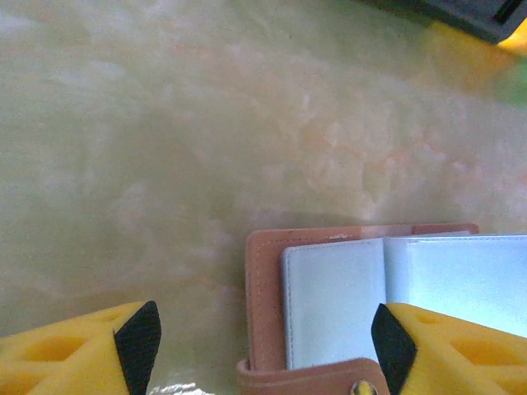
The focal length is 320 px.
Prompt: Please find the distance between the card holder at (264,374) and the gripper's fingertips. I need it in inches. No need to be exact. Answer in JSON.
Response: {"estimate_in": 1}

